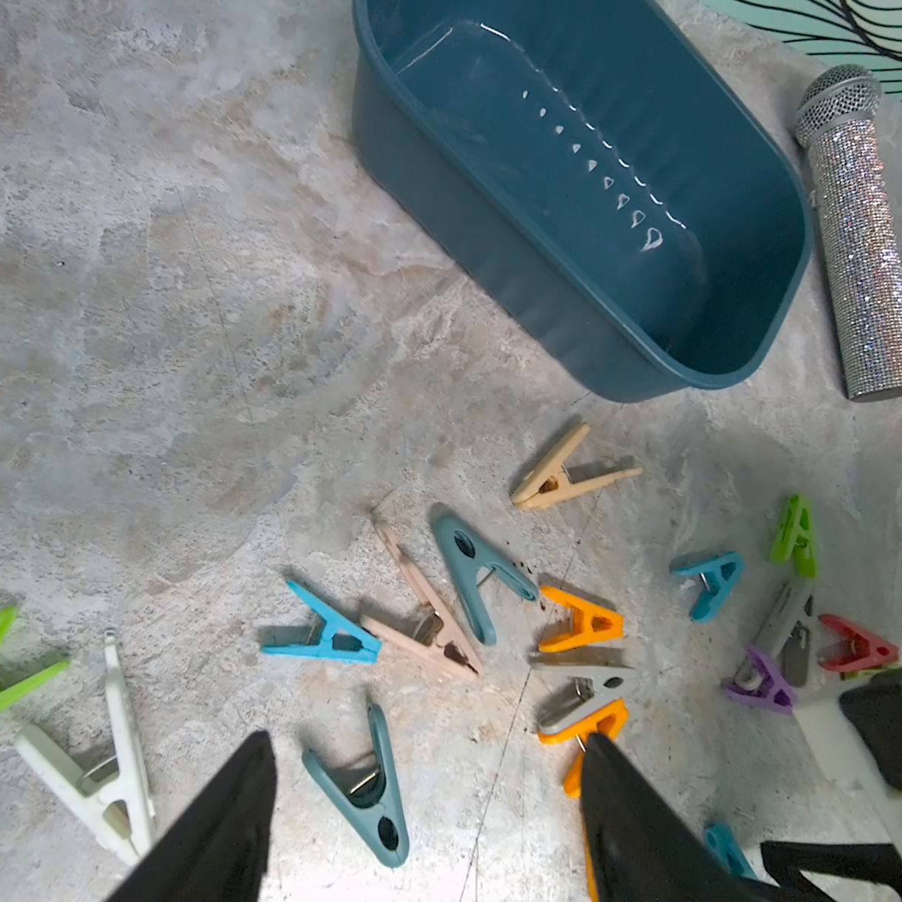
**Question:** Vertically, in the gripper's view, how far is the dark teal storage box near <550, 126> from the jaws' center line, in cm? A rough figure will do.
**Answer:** 12 centimetres up

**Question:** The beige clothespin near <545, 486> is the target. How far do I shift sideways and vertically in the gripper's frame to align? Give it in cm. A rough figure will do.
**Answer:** 6 centimetres right, 4 centimetres down

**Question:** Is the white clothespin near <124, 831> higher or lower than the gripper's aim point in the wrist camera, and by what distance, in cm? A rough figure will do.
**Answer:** 11 centimetres down

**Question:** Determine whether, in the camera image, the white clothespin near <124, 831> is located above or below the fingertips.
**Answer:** below

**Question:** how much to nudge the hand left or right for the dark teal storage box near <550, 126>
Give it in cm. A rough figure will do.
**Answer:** 7 centimetres right

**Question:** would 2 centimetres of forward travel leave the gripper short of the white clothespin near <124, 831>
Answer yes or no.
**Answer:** yes

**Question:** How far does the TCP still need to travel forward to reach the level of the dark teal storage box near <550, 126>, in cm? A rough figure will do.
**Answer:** ~30 centimetres

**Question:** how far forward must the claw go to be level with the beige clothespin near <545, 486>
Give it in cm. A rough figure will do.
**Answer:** ~16 centimetres

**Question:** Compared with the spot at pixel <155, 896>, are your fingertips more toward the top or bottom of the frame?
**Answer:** top

